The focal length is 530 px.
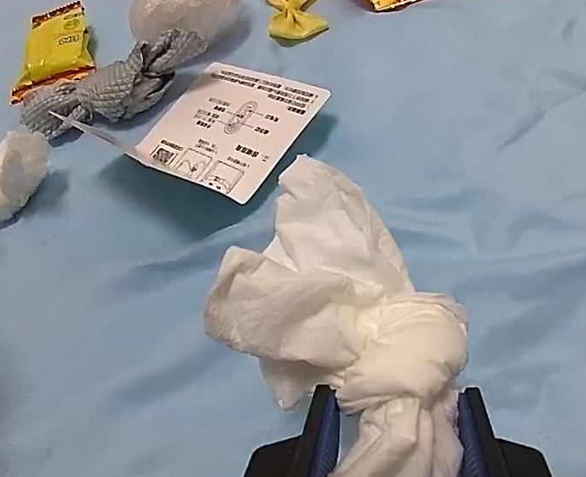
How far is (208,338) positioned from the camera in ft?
0.68

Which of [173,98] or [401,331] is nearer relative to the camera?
[401,331]

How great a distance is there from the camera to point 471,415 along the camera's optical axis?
9.7 centimetres

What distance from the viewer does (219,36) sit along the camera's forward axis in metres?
0.32

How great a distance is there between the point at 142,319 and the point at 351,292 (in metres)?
0.13

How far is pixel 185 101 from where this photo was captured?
11.27 inches

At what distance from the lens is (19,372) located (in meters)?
0.22

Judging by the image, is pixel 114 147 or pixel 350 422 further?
pixel 114 147

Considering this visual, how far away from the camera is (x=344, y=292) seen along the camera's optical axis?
0.382ft

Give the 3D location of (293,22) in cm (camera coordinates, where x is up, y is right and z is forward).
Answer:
(13.2, -0.4, 30.7)

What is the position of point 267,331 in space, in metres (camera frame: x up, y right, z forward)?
(-0.021, -0.006, 0.120)

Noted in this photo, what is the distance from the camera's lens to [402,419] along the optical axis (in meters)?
0.10

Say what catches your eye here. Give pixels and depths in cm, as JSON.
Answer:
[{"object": "knotted white tissue", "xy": [389, 407], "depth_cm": 10.2}]

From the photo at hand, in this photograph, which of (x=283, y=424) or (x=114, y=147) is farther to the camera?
(x=114, y=147)

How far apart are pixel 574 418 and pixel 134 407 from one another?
16.8 centimetres

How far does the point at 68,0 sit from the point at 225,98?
0.26m

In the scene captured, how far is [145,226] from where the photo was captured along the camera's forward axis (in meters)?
0.24

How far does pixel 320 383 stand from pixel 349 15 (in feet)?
0.84
